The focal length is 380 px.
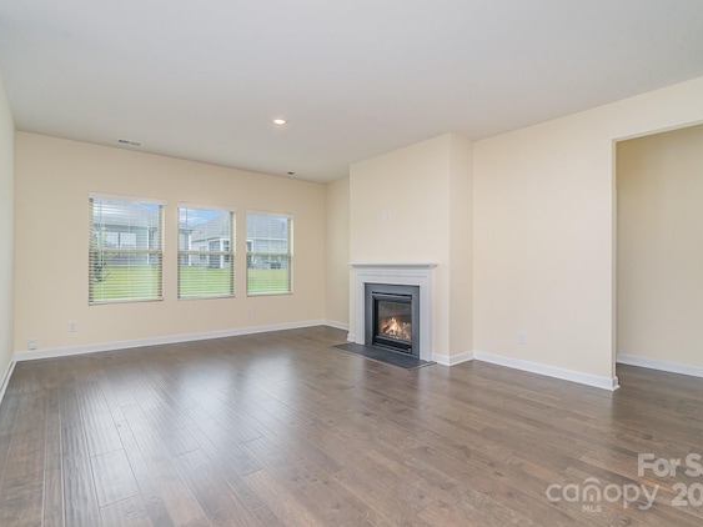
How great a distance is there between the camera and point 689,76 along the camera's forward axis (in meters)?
3.05

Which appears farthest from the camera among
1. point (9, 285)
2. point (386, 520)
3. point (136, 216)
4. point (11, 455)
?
point (136, 216)

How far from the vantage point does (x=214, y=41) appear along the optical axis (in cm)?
276

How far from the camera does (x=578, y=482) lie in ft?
6.60

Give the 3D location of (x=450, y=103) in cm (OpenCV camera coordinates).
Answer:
(98, -159, 368)

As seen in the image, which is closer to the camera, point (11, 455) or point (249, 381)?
point (11, 455)

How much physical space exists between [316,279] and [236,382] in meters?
3.73

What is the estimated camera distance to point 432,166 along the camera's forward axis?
186 inches

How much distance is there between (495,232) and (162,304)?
15.9 ft

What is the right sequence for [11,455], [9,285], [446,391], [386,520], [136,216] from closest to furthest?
[386,520] < [11,455] < [446,391] < [9,285] < [136,216]

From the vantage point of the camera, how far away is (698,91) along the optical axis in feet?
10.1

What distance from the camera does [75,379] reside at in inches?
158

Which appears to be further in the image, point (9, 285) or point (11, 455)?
point (9, 285)

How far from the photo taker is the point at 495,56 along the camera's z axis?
285 cm

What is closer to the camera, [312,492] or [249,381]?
[312,492]

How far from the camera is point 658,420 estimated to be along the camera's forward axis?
110 inches

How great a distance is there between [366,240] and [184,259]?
286cm

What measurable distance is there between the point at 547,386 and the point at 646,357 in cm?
160

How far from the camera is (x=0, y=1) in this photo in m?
2.42

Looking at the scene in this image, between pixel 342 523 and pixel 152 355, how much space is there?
4165 mm

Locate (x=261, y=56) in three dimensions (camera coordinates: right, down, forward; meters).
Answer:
(-0.69, -1.60, 2.94)

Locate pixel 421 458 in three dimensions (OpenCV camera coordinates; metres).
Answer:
(0.43, 1.20, 2.30)

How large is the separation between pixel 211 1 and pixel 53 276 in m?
4.31
